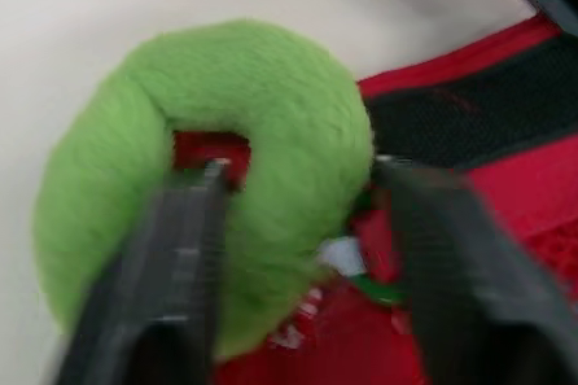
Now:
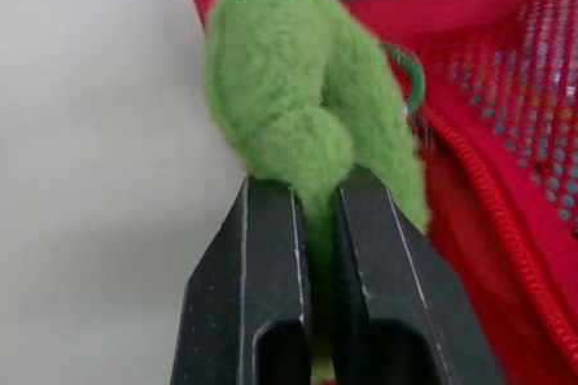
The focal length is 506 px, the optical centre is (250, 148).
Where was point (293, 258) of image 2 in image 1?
on the gripper
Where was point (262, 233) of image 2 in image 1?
on the gripper
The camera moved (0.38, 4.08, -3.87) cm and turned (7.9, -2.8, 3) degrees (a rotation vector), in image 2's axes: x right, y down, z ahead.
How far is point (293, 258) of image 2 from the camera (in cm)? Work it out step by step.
Same point in image 1: it moves with the camera, so can't triangulate
Depth by eye ~ 6.4 cm
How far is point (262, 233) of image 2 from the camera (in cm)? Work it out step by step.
Same point in image 1: it moves with the camera, so can't triangulate
Depth by eye ~ 6.8 cm
